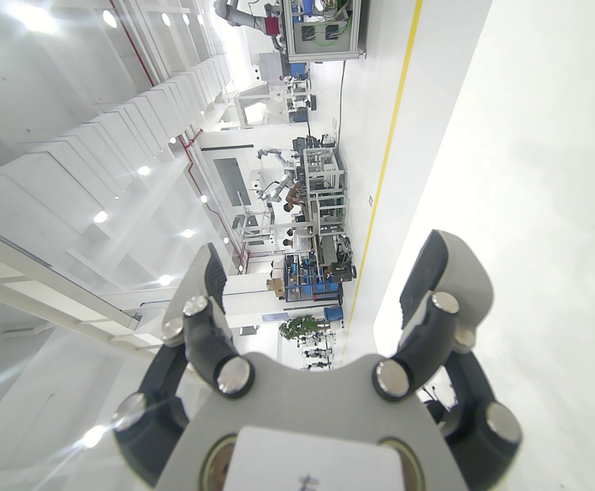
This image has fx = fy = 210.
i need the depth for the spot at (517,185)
8.6 inches

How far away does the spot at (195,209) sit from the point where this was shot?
254.3 inches

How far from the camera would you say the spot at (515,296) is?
9.1 inches

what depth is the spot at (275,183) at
161.5 inches

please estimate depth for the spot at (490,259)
10.1 inches

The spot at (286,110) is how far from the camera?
241.9 inches

